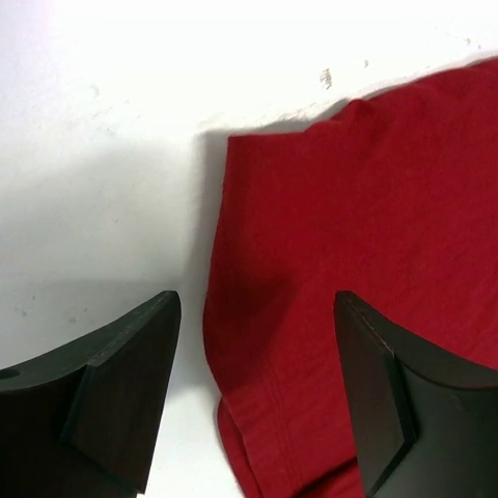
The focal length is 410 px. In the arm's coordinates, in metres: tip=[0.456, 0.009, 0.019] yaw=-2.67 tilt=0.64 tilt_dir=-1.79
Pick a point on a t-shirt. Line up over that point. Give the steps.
T-shirt: at (404, 229)
Spot straight below the gripper: (243, 282)
Offset right in the image ≈ 0.080 m
Offset up in the image ≈ 0.009 m
Image right, in the arm's axes = (cos(yaw), sin(yaw)) = (cos(-2.67), sin(-2.67)) = (-0.891, -0.454)
Image up, in the arm's axes = (-sin(yaw), cos(yaw)) = (0.454, -0.891)
Move = offset right × image right + offset up × image up = 0.080 × (-0.891, -0.454) + 0.009 × (0.454, -0.891) = (-0.067, -0.044) m
Target = tip + move = (0.456, 0.009) + (-0.067, -0.044) = (0.389, -0.035) m
Length of the move = √((-0.067)² + (-0.044)²) = 0.080 m
Already lined up (within 0.02 m)? 0.080 ≥ 0.02, so no
